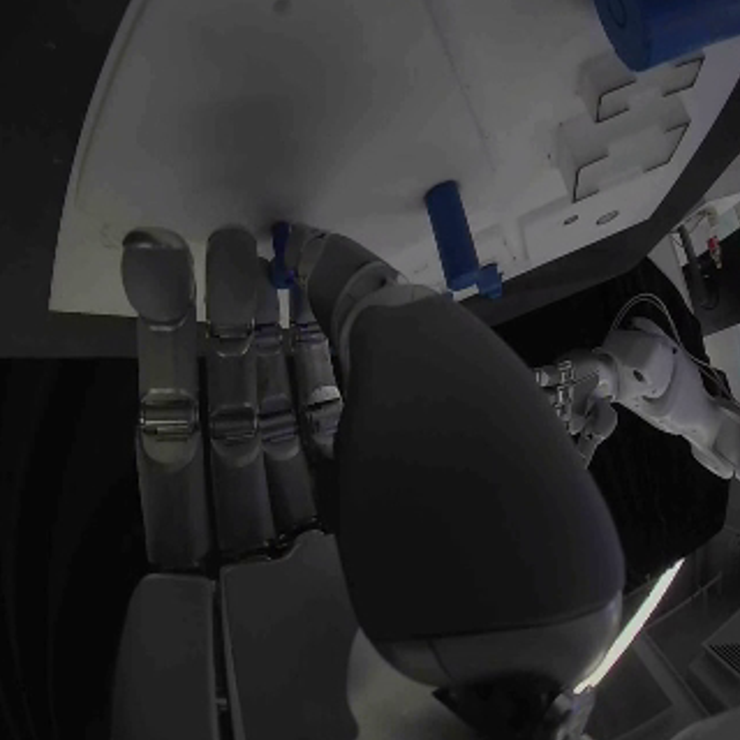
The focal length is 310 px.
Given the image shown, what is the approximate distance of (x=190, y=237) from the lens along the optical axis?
104 mm

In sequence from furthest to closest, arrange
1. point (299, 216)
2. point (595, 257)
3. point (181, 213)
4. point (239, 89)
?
point (595, 257), point (299, 216), point (181, 213), point (239, 89)

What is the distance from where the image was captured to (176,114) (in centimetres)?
5.9

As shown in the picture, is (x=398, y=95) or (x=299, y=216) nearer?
(x=398, y=95)

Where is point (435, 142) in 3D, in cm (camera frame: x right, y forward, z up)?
(2.3, 9.7, 6.4)

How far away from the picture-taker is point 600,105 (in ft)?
0.275

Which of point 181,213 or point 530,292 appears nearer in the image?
point 181,213

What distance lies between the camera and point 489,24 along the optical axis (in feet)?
0.216

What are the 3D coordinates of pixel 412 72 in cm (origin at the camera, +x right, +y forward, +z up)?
(1.1, 6.9, 6.5)

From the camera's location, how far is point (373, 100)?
75 mm

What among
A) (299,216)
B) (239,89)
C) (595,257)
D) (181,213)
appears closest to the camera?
(239,89)

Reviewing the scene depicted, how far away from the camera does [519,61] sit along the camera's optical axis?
3.10 inches

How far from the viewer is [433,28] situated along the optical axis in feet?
0.189

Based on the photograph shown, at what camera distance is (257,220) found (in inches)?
4.34

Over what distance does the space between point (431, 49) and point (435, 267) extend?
18.3 cm

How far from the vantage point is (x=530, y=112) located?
0.338 feet

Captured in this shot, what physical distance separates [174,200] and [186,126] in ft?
0.090

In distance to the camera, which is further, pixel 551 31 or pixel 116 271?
pixel 116 271

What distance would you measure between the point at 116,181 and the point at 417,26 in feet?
0.295

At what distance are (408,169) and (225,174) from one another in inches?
2.58

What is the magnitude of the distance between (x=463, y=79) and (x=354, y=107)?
44 mm

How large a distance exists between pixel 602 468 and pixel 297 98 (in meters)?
1.397

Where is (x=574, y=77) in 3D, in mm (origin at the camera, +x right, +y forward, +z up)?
(81, 85, 92)
